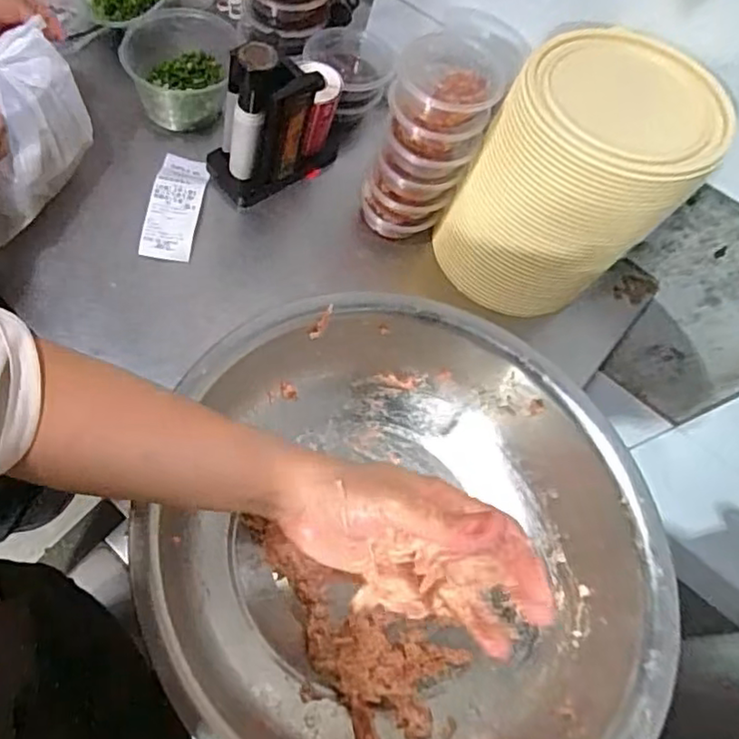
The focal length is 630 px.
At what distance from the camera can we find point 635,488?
52.7cm

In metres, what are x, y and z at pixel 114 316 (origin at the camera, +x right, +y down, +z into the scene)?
(-0.255, -0.053, 0.583)

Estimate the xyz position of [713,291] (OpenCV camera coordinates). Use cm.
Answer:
(34.4, -8.9, 76.0)

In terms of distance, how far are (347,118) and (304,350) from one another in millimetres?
332

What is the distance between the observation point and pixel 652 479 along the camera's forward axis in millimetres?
996

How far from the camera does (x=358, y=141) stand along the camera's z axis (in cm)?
76.3

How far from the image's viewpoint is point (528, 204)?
612 millimetres

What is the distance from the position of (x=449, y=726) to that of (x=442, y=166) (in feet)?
1.538

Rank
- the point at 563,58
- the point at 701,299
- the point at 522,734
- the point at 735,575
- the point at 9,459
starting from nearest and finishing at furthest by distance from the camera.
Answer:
the point at 9,459, the point at 522,734, the point at 563,58, the point at 701,299, the point at 735,575

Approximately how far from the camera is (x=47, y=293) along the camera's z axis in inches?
22.58

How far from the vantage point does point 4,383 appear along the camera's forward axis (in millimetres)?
292

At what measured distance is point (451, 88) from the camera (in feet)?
1.803

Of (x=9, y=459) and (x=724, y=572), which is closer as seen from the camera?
(x=9, y=459)

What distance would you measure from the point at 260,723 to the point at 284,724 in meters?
0.020

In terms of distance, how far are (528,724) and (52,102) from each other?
0.656 meters

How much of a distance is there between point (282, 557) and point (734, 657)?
1.614 feet

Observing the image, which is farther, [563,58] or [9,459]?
[563,58]

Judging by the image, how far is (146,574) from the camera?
411 mm

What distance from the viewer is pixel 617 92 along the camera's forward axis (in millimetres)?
572

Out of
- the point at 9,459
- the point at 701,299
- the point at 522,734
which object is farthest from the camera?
the point at 701,299

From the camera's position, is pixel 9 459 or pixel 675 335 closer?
pixel 9 459

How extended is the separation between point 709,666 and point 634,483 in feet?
1.173

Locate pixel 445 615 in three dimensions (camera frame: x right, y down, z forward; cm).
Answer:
(5.1, 19.5, 55.5)
